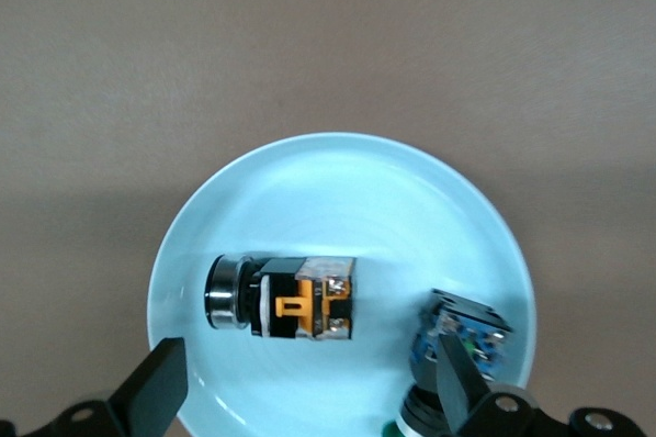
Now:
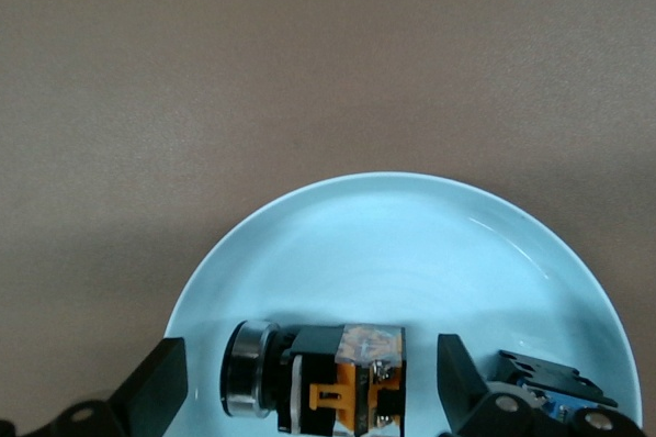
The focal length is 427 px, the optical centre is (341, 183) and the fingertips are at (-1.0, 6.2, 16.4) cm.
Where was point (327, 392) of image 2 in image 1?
[290, 303]
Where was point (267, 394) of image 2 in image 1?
[242, 309]
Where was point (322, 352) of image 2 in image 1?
[285, 272]
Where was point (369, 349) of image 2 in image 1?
[325, 271]
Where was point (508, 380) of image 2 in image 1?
[434, 310]
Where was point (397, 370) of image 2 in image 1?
[346, 284]
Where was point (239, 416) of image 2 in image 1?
[222, 328]
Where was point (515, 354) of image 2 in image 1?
[443, 291]
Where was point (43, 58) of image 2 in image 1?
[62, 7]
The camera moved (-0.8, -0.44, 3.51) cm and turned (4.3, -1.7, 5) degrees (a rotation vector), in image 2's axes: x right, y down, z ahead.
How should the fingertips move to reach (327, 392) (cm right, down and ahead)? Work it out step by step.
Match in image 1: (290, 303)
Lens distortion: small
Without the rotation = (290, 303) rotated by (-4.3, 1.7, -5) degrees = (314, 342)
Parallax in y = 342 − 392 = -50 px
Pixels from centre = 342 − 183 = 159 px
Depth = (focal length × move down − pixels from centre × move ahead) / parallax = (427 × (-0.44) − 159 × 3.51) / (-50) = (-187.88 − 558.09) / (-50) = -745.97 / (-50) = 14.9 cm
Right of the camera = (x − centre x) × depth / focal length = (327 − 341) × 14.9 / 427 = -0.5 cm
Down from the camera = (y − centre y) × depth / focal length = (392 − 183) × 14.9 / 427 = 7.3 cm
Offset = (right, down, depth) − fingertips = (-0.5, 7.3, 14.9) − (-1.0, 6.2, 16.4) = (0.5, 1.1, -1.5) cm
Between the fingers? yes
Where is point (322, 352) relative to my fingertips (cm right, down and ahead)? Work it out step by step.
Match in image 1: (285, 272)
Lens distortion: small
Without the rotation = (285, 272) rotated by (-4.3, 1.7, -5) degrees = (306, 310)
Parallax in y = 310 − 352 = -42 px
Pixels from centre = 310 − 183 = 127 px
Depth = (focal length × move down − pixels from centre × move ahead) / parallax = (427 × (-0.44) − 127 × 3.51) / (-42) = (-187.88 − 445.77) / (-42) = -633.65 / (-42) = 15.1 cm
Right of the camera = (x − centre x) × depth / focal length = (322 − 341) × 15.1 / 427 = -0.7 cm
Down from the camera = (y − centre y) × depth / focal length = (352 − 183) × 15.1 / 427 = 6.0 cm
Offset = (right, down, depth) − fingertips = (-0.7, 6.0, 15.1) − (-1.0, 6.2, 16.4) = (0.3, -0.2, -1.3) cm
Between the fingers? yes
